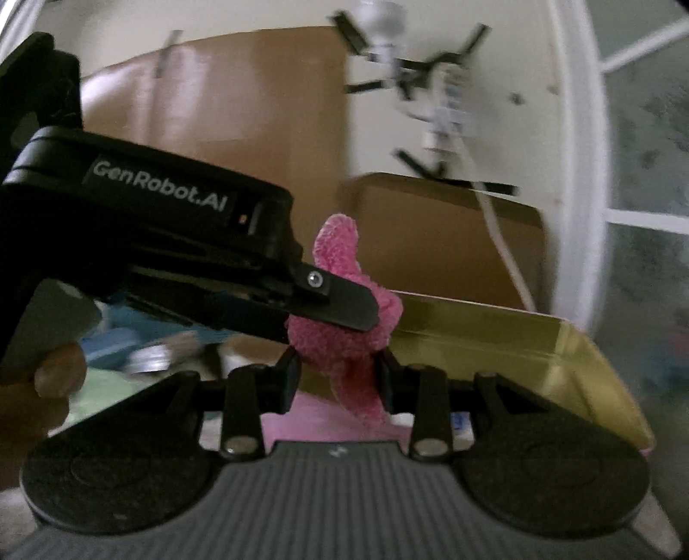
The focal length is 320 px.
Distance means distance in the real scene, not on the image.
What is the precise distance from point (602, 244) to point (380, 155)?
408 millimetres

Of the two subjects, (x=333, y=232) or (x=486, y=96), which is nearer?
(x=333, y=232)

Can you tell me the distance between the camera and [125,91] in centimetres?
51.0

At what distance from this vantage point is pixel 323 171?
504 mm

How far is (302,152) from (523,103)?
0.411 meters

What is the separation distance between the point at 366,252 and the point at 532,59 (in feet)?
1.655

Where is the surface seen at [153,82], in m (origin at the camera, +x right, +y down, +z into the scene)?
(-0.385, -0.409, 0.502)

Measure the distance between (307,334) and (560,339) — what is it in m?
0.410

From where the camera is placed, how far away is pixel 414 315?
17.97 inches

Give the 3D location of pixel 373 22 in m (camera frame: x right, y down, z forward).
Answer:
(0.054, -0.372, 0.357)

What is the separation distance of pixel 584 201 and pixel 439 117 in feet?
0.964

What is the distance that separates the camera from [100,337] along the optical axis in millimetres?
288

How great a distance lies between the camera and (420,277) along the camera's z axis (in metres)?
0.491

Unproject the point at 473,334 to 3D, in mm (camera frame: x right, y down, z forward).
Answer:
(196, 82, 426)

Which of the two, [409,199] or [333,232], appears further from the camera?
[409,199]

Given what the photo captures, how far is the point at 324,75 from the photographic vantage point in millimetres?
472

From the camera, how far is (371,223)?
0.498 meters

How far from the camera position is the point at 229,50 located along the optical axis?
18.66 inches

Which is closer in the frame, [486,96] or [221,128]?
[486,96]

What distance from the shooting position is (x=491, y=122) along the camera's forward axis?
1.510ft
